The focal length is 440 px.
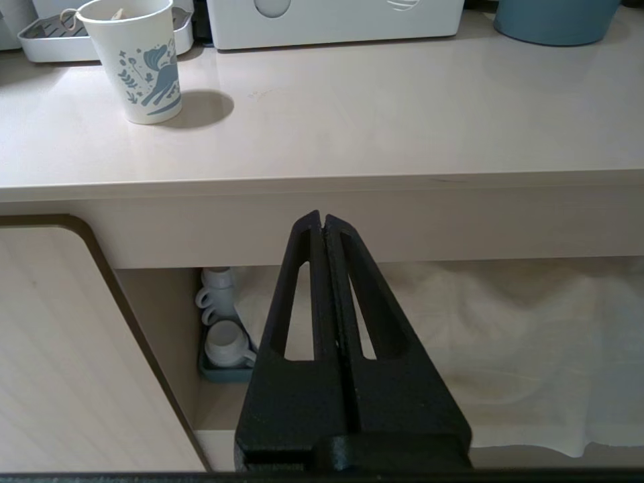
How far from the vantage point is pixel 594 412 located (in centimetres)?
69.9

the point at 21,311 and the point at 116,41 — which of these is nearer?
the point at 116,41

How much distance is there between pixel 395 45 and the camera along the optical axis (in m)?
0.51

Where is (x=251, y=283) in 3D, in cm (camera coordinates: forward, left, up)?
(66.4, 10.9, -6.3)

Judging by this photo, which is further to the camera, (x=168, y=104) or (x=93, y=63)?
(x=93, y=63)

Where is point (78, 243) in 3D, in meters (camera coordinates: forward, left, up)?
(0.357, 0.209, -0.002)

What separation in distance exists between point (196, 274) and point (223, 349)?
0.14 m

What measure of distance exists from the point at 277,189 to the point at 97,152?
15.9 centimetres

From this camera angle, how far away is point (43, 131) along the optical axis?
377mm

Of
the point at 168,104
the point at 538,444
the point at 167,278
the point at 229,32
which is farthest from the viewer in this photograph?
the point at 538,444

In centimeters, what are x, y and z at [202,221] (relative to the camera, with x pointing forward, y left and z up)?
(35.8, 10.0, 1.8)

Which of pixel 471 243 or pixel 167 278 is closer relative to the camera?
pixel 471 243

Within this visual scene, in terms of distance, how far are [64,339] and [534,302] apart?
61.1cm

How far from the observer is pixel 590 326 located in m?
0.65

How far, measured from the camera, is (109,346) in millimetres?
468

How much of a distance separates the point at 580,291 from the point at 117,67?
638 mm

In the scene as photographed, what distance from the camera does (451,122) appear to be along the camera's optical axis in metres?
0.39

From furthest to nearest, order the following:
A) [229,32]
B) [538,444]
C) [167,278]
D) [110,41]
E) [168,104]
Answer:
1. [538,444]
2. [167,278]
3. [229,32]
4. [168,104]
5. [110,41]

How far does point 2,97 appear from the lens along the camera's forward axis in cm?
42.4

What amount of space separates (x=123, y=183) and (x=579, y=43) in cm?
50.1

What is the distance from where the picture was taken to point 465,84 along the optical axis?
44.0 centimetres

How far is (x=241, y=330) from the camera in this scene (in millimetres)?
711

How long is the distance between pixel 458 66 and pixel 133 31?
1.064 feet
